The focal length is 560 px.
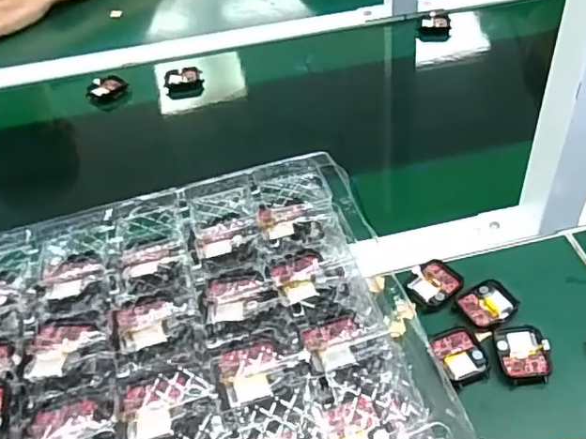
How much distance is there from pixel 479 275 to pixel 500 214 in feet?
0.245

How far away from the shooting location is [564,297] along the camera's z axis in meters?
0.434

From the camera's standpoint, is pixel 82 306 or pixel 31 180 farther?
pixel 31 180

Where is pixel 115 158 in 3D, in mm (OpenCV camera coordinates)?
(-376, -129, 1254)

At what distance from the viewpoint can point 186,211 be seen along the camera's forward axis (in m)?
0.395

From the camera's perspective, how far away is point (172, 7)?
3.580 ft

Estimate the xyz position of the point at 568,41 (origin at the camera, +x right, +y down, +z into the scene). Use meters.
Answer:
(0.190, -0.122, 0.371)

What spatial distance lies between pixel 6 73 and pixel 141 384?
0.654 metres

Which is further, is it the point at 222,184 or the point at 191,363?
the point at 222,184

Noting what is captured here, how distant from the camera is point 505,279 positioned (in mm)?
448

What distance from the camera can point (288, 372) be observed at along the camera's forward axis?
0.970 ft

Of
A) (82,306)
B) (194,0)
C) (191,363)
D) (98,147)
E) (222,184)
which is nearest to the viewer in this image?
(191,363)

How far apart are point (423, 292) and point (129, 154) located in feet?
3.110

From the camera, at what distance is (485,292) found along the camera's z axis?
436 mm

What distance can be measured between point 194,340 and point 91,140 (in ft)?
3.294

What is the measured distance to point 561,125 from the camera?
40.5 centimetres

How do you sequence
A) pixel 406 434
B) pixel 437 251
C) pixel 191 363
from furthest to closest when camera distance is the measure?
pixel 437 251
pixel 191 363
pixel 406 434

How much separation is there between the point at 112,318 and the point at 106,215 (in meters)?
0.089

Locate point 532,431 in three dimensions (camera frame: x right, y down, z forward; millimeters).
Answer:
(163, 145, 363)

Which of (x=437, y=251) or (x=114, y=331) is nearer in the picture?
(x=114, y=331)

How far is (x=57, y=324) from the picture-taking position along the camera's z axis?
34.5 centimetres

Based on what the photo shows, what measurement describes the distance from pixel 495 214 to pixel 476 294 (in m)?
0.094

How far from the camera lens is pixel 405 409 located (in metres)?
0.268
